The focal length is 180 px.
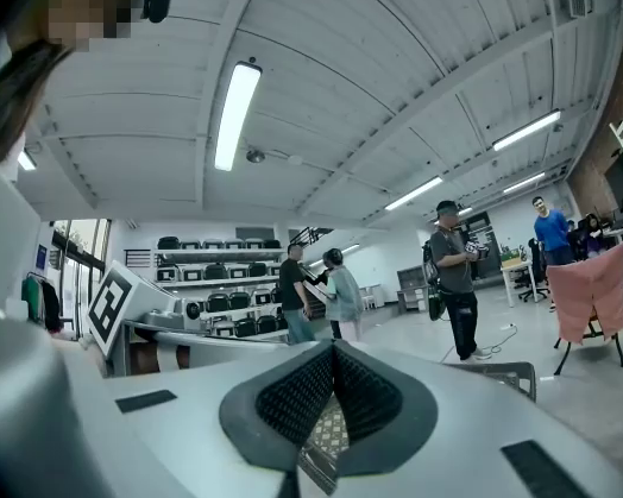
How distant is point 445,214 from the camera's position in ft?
4.680

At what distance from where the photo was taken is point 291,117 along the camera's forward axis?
176.7cm

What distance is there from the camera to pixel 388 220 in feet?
16.225

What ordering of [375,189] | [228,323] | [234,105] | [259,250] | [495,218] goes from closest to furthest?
[234,105]
[228,323]
[259,250]
[375,189]
[495,218]

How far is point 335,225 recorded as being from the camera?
427.4cm

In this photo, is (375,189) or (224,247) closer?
(224,247)

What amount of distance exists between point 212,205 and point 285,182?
1.387 metres

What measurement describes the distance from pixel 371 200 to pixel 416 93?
2.496 metres

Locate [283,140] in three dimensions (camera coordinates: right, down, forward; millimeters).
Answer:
(-379, -1370, 2086)

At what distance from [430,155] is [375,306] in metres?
4.262

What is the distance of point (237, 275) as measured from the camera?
99.18 inches

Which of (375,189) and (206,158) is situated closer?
(206,158)

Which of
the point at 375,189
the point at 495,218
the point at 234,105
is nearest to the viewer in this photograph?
the point at 234,105

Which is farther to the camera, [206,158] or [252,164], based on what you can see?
[252,164]

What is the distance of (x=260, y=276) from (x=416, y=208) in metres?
4.438

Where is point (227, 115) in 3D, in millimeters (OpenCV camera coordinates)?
(-732, -1113, 1264)

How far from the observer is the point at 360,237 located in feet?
17.638

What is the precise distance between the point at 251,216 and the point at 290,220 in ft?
2.602

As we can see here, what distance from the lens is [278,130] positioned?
6.310 feet

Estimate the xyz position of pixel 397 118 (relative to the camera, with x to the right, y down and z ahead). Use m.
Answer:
(0.989, -1.586, 1.711)

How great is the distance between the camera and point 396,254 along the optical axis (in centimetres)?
487.9

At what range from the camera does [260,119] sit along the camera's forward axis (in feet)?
5.717

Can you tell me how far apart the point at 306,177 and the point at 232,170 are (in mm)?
1145
